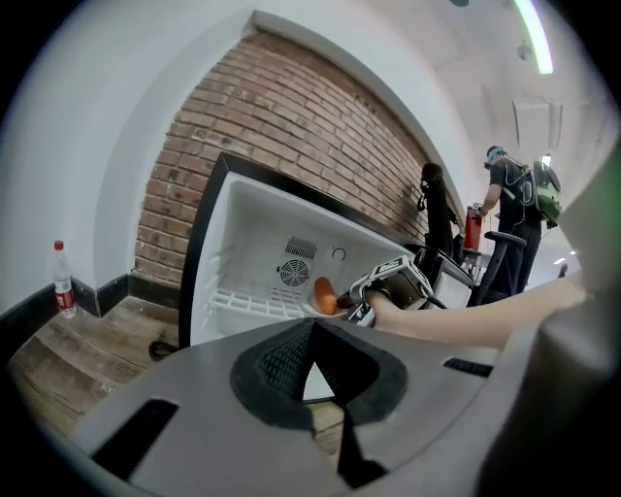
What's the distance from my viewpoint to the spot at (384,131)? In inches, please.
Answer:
approx. 29 inches
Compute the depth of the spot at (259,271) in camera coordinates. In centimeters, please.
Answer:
approx. 39 centimeters
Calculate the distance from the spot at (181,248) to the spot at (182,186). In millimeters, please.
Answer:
approx. 218 millimeters
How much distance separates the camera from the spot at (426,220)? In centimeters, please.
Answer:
approx. 111 centimeters
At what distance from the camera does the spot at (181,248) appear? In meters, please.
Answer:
approx. 0.43 meters
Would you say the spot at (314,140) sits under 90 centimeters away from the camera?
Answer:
yes
